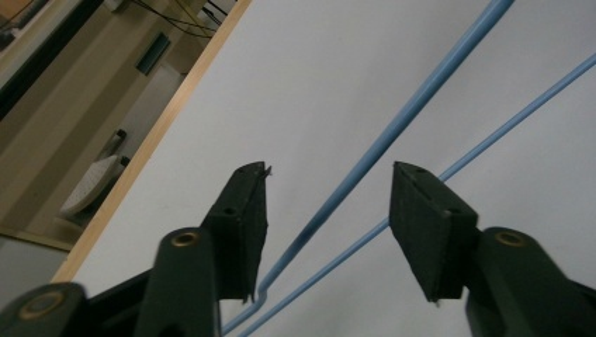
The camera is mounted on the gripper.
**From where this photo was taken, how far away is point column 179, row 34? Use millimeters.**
The depth is 1457 millimeters.

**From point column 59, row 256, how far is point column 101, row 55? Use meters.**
About 0.812 meters apart.

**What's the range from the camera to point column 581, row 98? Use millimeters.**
178 millimeters.

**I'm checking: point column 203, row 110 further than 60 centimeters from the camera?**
nope

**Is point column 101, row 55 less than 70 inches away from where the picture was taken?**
yep

